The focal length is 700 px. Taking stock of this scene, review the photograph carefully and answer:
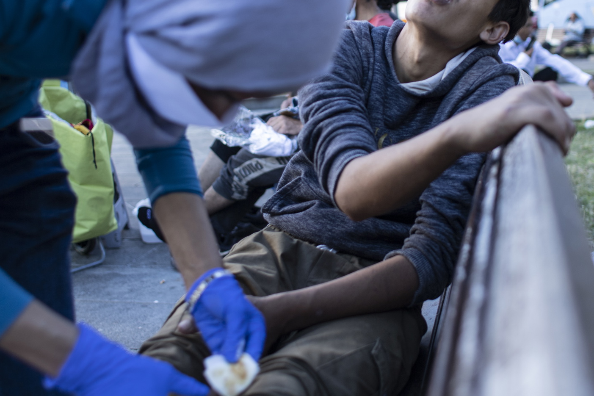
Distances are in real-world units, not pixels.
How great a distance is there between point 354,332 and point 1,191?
2.78ft

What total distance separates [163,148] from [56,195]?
27cm

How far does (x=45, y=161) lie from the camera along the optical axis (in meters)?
1.58

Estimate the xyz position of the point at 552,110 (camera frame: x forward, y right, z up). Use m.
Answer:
(1.42, 0.52, 0.18)

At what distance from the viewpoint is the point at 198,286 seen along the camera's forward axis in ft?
4.98

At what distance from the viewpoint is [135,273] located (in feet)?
13.1

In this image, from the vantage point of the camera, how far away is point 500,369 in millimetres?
659

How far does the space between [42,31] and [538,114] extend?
3.12ft

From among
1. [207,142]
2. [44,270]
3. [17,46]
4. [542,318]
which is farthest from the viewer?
[207,142]

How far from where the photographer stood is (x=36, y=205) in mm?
1537

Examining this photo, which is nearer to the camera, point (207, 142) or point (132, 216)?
point (132, 216)

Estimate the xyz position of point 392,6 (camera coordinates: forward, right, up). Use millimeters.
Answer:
(5588, 772, 1544)

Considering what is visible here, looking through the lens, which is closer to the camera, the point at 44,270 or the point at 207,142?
the point at 44,270

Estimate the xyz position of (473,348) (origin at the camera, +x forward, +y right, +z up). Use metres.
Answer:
(0.77, 0.19, -0.16)

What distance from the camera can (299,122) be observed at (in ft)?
13.4

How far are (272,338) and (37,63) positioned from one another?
0.86 metres

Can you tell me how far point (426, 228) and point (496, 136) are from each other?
45 centimetres

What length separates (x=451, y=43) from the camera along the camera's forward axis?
2119mm

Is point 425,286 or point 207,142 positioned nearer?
point 425,286

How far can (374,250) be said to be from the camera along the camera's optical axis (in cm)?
201

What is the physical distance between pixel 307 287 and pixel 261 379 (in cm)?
49

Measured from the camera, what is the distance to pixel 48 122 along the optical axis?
1679mm

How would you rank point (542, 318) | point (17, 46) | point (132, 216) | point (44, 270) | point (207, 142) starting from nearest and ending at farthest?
point (542, 318) → point (17, 46) → point (44, 270) → point (132, 216) → point (207, 142)
